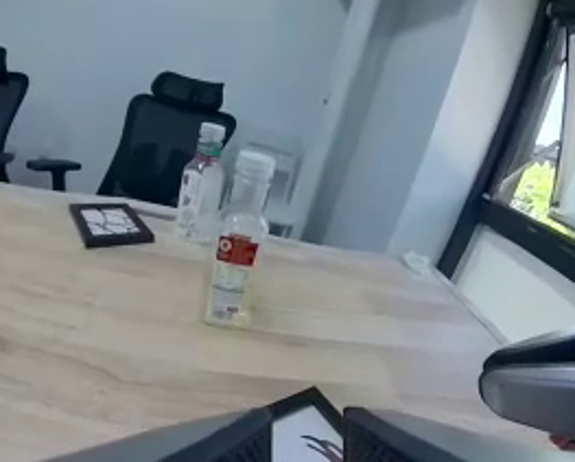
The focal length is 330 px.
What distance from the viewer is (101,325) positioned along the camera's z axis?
0.33 metres

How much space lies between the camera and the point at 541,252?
0.83m

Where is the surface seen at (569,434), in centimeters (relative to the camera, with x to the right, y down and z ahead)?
(12.8, 9.1, 10.4)

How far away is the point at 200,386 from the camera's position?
292 mm

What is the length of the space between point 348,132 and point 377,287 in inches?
55.22

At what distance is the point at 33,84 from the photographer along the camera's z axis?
169.9cm

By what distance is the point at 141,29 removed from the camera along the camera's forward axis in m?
1.71

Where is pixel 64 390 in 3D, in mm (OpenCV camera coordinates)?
(-196, 136, 238)

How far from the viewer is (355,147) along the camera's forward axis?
178.8 cm

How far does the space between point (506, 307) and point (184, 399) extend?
3.596 feet

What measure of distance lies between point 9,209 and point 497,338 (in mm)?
920

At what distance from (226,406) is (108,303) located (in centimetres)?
19.5

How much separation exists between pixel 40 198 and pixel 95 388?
48.9 centimetres

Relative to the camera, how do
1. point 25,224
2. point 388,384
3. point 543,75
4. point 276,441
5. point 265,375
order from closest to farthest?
point 276,441, point 265,375, point 388,384, point 25,224, point 543,75

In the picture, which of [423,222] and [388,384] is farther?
[423,222]

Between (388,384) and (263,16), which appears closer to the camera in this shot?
(388,384)

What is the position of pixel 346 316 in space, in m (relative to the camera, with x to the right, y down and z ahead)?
(0.089, 0.129, 0.479)

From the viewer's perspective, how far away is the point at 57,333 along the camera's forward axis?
0.29 metres

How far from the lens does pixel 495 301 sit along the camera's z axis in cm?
102.5

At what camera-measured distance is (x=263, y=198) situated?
1.131 ft

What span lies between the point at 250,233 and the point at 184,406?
0.589 feet

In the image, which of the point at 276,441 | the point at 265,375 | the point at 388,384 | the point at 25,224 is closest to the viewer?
the point at 276,441

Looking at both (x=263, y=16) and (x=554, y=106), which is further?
(x=263, y=16)
